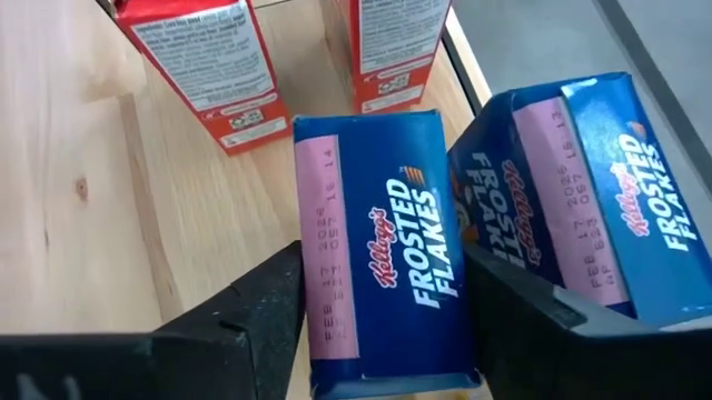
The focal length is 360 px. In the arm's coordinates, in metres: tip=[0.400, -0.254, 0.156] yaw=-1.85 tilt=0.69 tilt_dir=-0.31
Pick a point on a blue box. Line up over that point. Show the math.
Blue box: pixel (378, 279)
Where the gripper would land: (389, 259)
Offset right in the picture ≈ -0.006 m
Offset up in the picture ≈ -0.008 m
Picture right, in the arm's axes = (cos(yaw), sin(yaw)) = (cos(-1.85), sin(-1.85)) = (-0.276, -0.961)
Picture up, in the arm's axes = (-sin(yaw), cos(yaw)) = (0.961, -0.276)
Move = offset right × picture right + offset up × picture up = -0.006 × (-0.276, -0.961) + (-0.008) × (0.961, -0.276) = (-0.006, 0.008) m
Goal = tip + move = (0.400, -0.254) + (-0.006, 0.008) = (0.394, -0.246) m
Length of the move = √((-0.006)² + 0.008²) = 0.010 m
Lined up already (within 0.02 m)? 0.010 < 0.02, so yes
